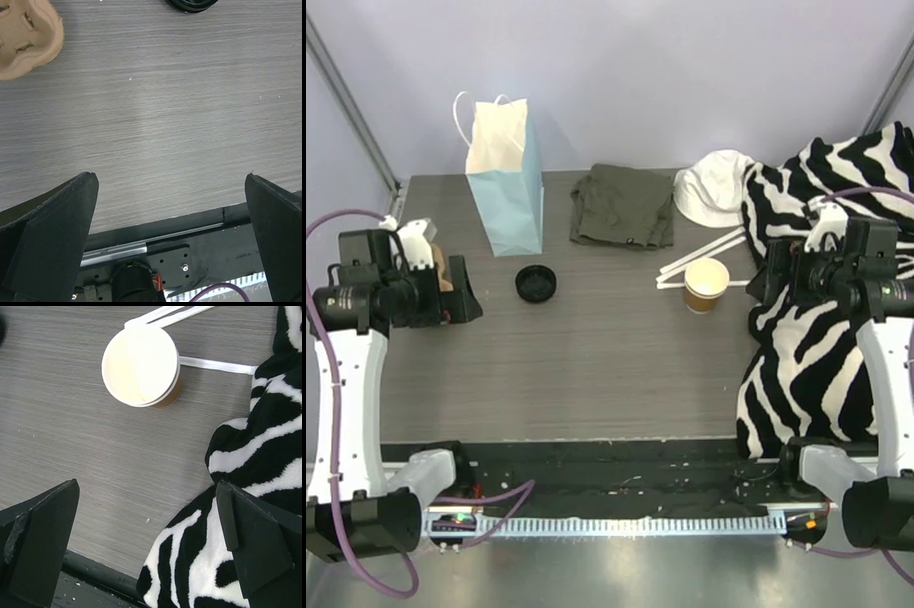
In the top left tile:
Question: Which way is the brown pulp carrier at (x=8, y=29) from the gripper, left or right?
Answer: left

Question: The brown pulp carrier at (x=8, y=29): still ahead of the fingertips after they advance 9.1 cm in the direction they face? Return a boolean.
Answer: true

